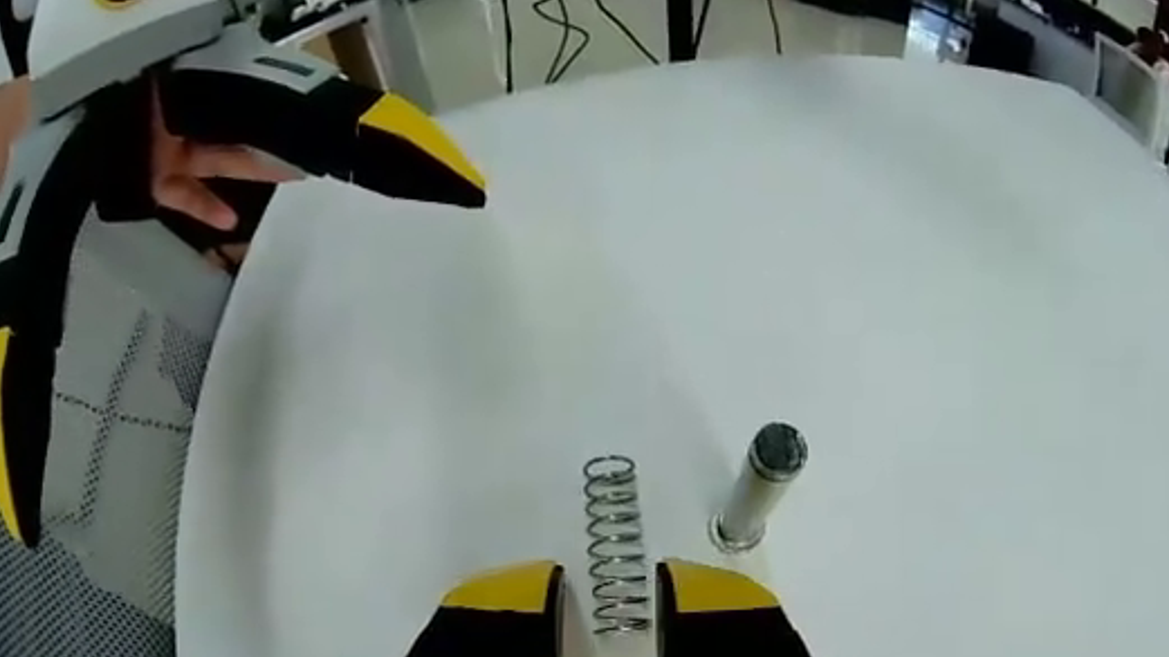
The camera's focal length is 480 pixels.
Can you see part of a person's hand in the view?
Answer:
Yes, part of a hand is visible at the upper left.
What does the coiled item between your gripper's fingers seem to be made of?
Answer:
It seems to be made of metal wire.
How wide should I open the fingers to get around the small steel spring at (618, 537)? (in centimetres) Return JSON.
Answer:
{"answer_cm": 1.7}
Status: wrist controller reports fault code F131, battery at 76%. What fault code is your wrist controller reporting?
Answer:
F131
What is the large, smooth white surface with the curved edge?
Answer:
It looks like a white tabletop.
